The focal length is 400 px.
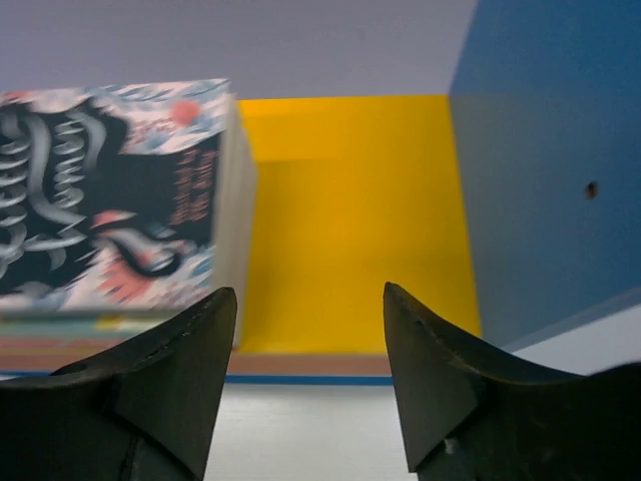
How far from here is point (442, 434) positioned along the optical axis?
0.075 meters

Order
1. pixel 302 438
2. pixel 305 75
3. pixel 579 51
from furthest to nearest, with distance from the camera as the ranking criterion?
pixel 305 75 > pixel 302 438 > pixel 579 51

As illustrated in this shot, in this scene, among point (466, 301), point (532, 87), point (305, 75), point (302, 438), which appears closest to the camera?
point (532, 87)

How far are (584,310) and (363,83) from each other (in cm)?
48.0

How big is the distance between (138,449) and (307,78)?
53.7 cm

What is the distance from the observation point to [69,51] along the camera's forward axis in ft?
1.617

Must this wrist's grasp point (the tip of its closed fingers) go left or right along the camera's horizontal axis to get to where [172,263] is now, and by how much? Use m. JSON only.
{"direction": "left", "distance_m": 0.066}

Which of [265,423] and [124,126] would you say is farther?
[265,423]

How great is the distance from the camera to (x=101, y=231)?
196 mm

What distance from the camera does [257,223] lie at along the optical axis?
27.3 centimetres

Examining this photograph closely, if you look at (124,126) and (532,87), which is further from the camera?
(124,126)

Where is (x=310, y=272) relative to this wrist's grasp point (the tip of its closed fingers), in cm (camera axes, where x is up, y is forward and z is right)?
(0.1, 10.9, -0.2)

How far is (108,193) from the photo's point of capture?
0.203 m

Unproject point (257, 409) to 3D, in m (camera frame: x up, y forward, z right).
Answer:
(-0.201, 0.476, -0.078)

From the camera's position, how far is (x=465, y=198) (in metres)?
0.264

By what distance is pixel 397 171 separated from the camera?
0.938 ft

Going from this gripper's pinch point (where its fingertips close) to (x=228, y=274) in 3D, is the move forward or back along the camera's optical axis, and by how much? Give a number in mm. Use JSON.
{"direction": "forward", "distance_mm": 64}

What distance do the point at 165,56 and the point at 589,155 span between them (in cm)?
51.5

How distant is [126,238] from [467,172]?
0.677 feet

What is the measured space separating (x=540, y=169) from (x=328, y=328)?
0.145 metres

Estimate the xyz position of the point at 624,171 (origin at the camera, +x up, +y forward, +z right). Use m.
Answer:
(0.021, 0.115, 0.089)

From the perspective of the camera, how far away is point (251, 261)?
26.3cm

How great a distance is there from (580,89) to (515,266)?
0.085m

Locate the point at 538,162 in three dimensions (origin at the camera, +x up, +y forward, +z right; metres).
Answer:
(0.034, 0.165, 0.091)

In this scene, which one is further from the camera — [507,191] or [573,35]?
[507,191]

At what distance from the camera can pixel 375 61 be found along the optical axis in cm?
51.6

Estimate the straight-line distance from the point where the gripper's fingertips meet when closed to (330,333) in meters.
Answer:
0.101
